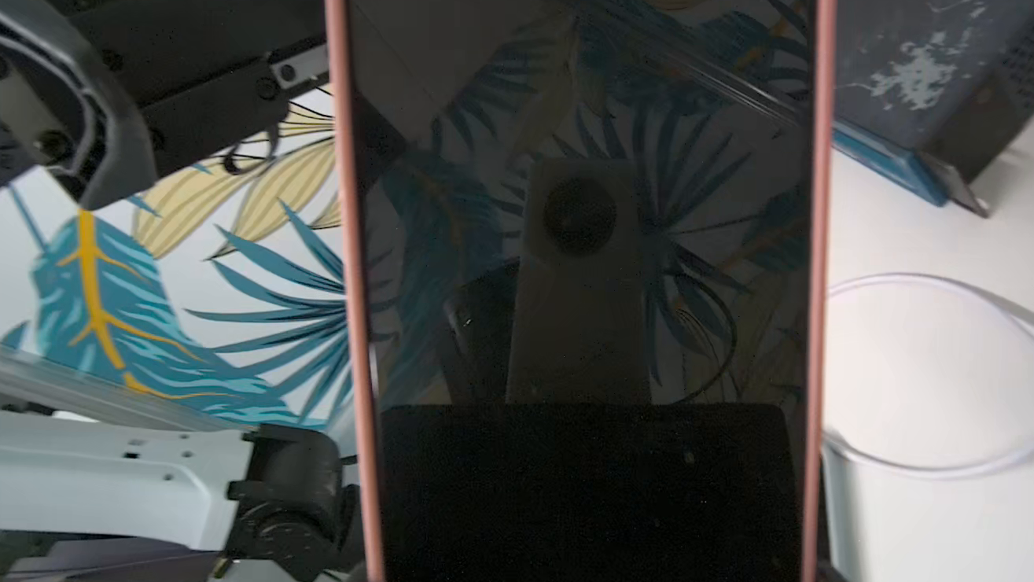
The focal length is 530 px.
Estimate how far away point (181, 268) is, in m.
0.606
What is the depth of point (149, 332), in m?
0.633
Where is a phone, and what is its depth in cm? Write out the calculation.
Pixel: (582, 3)
Edge pixels: (347, 298), (822, 298)
Size in the image = 822 − 347 = 475 px
Physical size ≈ 7.3 cm
Depth = focal length × physical size / size in the image = 530 × 7.3 / 475 = 8.1 cm
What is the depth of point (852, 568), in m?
0.218
